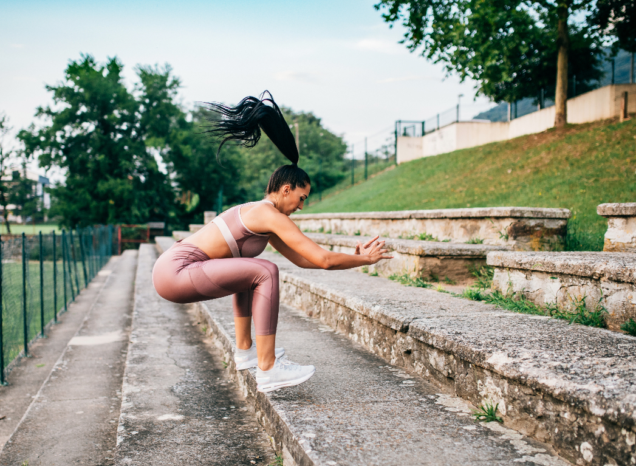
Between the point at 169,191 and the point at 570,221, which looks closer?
the point at 570,221

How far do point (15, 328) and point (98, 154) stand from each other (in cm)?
2814

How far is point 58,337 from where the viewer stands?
7124 millimetres

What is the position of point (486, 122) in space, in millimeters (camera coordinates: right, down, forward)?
(7063, -4619, 19247)

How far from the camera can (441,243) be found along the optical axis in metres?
3.98

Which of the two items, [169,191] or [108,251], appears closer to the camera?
[108,251]

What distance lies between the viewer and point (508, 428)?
1.67 m

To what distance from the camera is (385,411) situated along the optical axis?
185cm

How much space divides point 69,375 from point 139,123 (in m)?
32.7

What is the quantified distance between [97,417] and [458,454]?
2629mm

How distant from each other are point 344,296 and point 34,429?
208 cm

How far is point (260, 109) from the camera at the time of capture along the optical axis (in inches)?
89.8

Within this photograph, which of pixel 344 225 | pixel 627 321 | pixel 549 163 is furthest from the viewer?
pixel 549 163

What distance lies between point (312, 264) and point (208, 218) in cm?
1785

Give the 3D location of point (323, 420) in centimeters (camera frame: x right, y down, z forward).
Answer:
(2, 71, 177)

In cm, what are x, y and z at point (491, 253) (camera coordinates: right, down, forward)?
(115, 14, 308)

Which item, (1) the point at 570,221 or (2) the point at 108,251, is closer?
(1) the point at 570,221

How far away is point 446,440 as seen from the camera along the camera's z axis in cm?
158

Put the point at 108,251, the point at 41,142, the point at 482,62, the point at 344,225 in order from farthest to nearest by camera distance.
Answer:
the point at 41,142 > the point at 108,251 > the point at 482,62 > the point at 344,225

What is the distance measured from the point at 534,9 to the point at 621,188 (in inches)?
337

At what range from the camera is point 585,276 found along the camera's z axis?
2.30 metres

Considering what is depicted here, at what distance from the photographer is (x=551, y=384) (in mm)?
1447

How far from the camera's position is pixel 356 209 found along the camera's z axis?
13304mm
